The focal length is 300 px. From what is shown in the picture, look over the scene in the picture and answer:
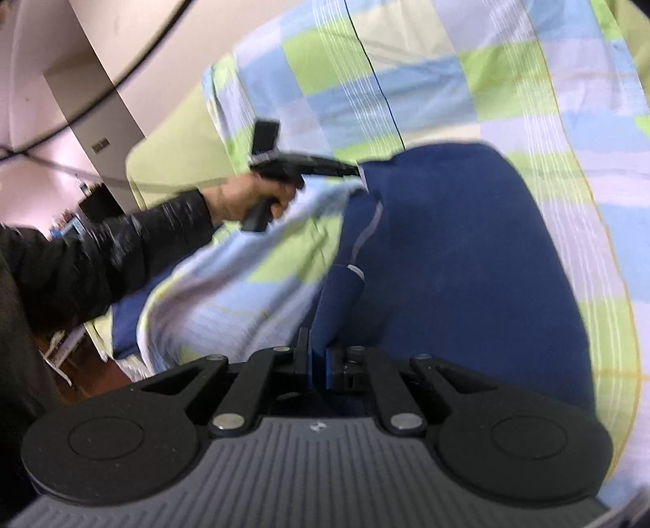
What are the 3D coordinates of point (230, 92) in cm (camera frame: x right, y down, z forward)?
(-22.9, -45.2, 70.6)

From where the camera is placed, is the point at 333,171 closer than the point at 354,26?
Yes

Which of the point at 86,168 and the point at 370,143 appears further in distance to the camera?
the point at 86,168

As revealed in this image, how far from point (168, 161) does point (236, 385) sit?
1152mm

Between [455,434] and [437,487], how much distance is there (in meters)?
0.014

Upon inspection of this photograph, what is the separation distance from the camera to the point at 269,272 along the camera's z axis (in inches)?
17.31

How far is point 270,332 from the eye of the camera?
318mm

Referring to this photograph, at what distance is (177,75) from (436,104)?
1106mm

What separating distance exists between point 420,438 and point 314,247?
38.6 centimetres

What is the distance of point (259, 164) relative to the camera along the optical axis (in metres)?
0.397

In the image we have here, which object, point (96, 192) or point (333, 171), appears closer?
point (333, 171)

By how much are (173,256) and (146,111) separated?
50.77 inches

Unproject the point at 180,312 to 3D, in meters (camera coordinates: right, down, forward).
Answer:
(-0.217, 0.080, 0.451)

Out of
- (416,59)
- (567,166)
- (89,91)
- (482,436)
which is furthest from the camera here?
(89,91)

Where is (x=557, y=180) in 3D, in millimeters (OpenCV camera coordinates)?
(296, -101, 283)

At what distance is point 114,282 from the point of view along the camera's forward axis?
1.233 ft

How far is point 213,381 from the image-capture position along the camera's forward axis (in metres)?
0.074

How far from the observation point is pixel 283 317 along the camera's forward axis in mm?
332

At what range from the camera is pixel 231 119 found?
75.4cm

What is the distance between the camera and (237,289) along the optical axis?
0.437 m

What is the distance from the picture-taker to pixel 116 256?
37.7cm

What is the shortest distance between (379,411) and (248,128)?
0.804 m

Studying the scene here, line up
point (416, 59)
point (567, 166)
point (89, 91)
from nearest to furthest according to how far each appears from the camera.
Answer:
point (567, 166) → point (416, 59) → point (89, 91)
